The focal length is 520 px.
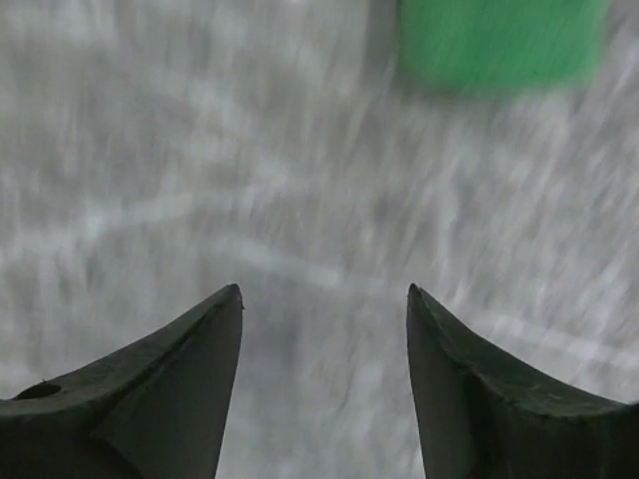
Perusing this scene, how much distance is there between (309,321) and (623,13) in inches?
7.68

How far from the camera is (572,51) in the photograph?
0.501ft

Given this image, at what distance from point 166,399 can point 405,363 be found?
18.9 centimetres

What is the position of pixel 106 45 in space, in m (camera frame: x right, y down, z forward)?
(-0.074, -0.067, 0.179)

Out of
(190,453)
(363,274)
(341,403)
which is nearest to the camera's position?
(190,453)

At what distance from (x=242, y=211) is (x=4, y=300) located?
0.324 ft

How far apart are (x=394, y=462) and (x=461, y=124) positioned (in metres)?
0.19

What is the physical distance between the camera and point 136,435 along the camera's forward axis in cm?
7.6

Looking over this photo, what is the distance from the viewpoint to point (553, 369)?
0.945ft

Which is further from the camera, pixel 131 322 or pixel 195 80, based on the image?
pixel 131 322

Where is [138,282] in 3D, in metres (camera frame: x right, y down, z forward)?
(-0.074, 0.017, 0.214)

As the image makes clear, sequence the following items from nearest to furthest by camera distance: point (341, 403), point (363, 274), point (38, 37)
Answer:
point (38, 37)
point (363, 274)
point (341, 403)

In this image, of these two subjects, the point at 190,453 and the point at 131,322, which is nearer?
the point at 190,453

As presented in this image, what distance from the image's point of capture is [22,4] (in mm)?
170

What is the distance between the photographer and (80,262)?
20.6 cm

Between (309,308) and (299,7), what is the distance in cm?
12.7

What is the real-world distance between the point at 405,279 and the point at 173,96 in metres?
0.13

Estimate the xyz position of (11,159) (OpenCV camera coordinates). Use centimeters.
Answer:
(-11.0, -2.9, 18.6)

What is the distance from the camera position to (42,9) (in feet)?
0.56

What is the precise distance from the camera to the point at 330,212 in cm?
22.1

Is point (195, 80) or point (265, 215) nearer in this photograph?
point (195, 80)

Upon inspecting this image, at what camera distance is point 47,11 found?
17.2 cm

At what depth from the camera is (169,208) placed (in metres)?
0.20
